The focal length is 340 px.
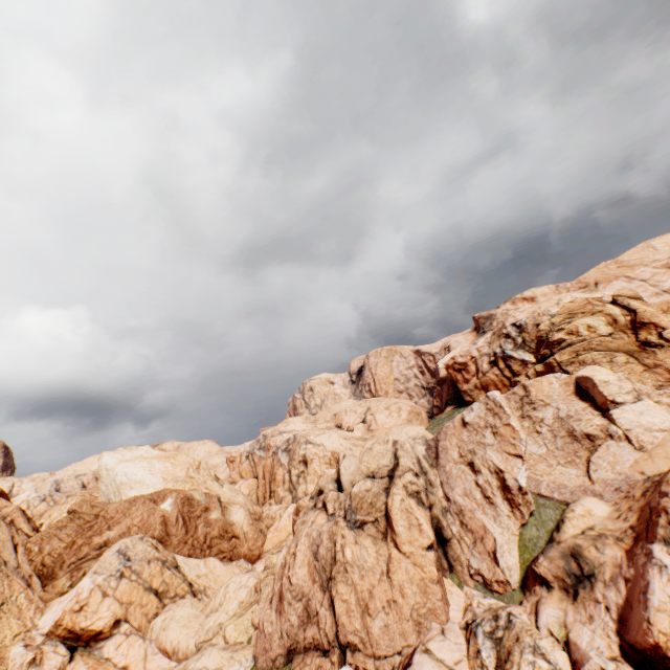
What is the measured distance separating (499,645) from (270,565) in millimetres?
17689

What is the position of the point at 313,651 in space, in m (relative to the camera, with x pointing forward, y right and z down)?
(16.19, -1.04, 15.30)

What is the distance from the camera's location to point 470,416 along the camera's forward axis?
61.6 ft

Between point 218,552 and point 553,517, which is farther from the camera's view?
point 218,552

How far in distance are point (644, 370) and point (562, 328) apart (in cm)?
443

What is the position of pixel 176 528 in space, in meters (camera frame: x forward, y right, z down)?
(37.53, -17.77, 21.64)

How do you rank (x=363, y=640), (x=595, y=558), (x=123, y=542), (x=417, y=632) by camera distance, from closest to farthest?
(x=595, y=558), (x=417, y=632), (x=363, y=640), (x=123, y=542)

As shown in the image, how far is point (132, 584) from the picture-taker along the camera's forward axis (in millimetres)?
29750

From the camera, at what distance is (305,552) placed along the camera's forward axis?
18344 millimetres

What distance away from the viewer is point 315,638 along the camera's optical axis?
53.6 feet

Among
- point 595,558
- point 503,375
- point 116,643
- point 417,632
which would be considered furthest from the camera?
point 503,375

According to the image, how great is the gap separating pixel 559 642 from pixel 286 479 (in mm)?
58064

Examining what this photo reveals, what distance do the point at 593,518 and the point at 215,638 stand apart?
25.4 m

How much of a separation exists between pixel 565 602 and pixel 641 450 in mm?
7320

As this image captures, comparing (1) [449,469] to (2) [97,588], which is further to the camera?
(2) [97,588]

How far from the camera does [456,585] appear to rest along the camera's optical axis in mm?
15414

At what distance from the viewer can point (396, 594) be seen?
49.6 ft

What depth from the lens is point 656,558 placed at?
966cm

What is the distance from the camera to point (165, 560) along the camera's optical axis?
33594 mm

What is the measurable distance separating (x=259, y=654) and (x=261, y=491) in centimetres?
5473

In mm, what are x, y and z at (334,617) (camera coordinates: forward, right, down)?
(16594, -26, 13975)

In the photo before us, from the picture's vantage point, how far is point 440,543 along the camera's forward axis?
16828 millimetres

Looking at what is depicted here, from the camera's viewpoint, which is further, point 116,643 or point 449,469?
point 116,643
